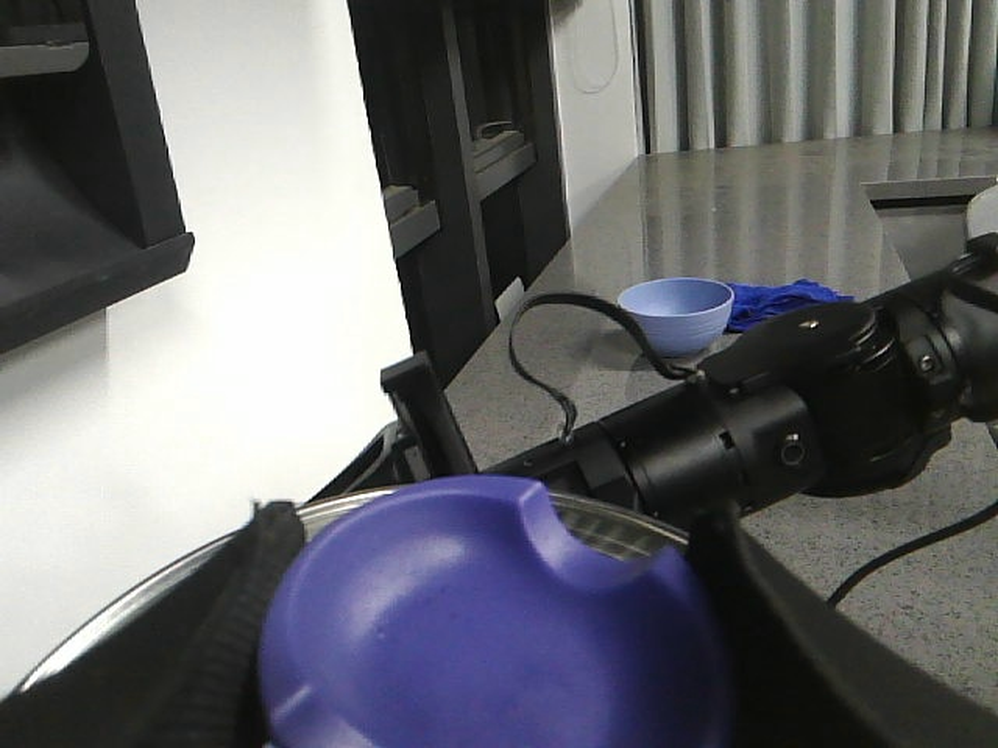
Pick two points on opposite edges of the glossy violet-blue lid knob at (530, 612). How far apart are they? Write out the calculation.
True span ≈ 4.9 cm
Edges: (268, 612), (708, 612)
Span in pixels = 708 − 268 = 440 px
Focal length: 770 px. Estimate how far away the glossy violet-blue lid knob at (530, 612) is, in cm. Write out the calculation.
Distance from the camera = focal length × true span / span in pixels = 770 × 4.9 / 440 = 8.6 cm
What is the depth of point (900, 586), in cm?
57.0
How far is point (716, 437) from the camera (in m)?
0.278
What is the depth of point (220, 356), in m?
0.568
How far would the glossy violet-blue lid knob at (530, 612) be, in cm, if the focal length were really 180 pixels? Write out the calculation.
Distance from the camera = focal length × true span / span in pixels = 180 × 4.9 / 440 = 2.0 cm
